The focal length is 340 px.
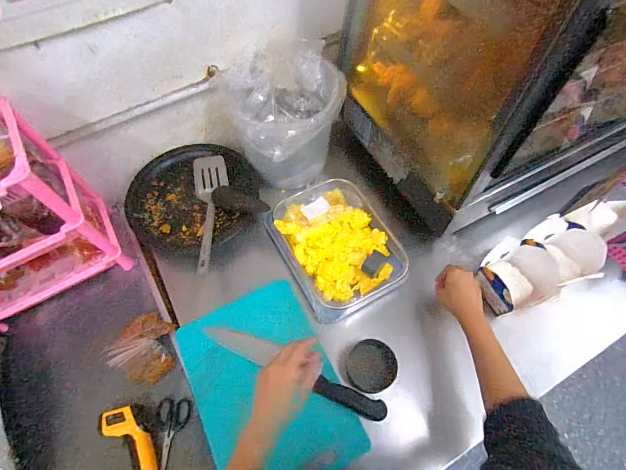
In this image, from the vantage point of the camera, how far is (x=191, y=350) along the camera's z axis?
639mm

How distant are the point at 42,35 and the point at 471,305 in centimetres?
80.0

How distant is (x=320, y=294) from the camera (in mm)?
679

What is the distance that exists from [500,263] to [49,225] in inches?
33.33

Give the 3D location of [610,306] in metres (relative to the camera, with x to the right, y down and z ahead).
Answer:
(0.623, 0.149, 0.721)

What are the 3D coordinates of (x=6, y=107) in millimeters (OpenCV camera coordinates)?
(-472, -196, 530)

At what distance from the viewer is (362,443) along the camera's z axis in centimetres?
56.9

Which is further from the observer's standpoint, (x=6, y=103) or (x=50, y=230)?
(x=50, y=230)

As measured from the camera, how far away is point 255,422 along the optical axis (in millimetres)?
442

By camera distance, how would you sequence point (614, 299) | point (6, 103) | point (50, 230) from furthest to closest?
point (614, 299) > point (50, 230) > point (6, 103)

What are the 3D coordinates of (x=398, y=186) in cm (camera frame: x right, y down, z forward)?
(19.0, -10.7, 76.5)

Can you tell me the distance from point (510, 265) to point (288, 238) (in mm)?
448

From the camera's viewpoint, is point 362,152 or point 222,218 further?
point 362,152

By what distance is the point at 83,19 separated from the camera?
54.1 cm

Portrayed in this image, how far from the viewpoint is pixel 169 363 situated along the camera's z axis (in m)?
0.654

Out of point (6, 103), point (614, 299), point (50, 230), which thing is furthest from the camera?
point (614, 299)

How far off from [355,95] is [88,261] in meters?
0.682

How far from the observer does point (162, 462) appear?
581mm

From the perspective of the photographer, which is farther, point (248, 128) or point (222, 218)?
point (222, 218)

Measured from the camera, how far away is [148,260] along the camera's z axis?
0.738 meters

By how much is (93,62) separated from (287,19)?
0.376 meters

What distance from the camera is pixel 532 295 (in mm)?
659

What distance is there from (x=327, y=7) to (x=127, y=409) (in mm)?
854
